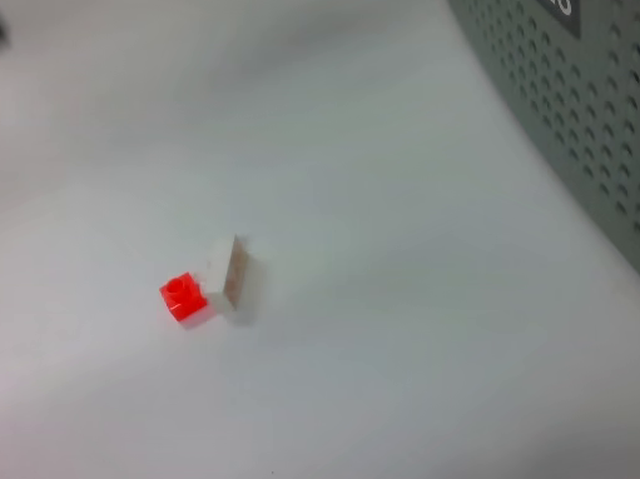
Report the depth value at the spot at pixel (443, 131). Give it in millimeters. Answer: 363 mm.
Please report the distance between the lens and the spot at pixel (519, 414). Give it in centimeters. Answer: 27.2 cm.
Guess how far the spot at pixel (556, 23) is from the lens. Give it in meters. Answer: 0.255 m.
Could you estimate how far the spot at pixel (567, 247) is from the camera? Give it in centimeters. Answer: 30.7 cm.
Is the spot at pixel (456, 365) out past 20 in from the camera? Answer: No.
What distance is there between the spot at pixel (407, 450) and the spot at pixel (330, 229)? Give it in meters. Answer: 0.112 m.
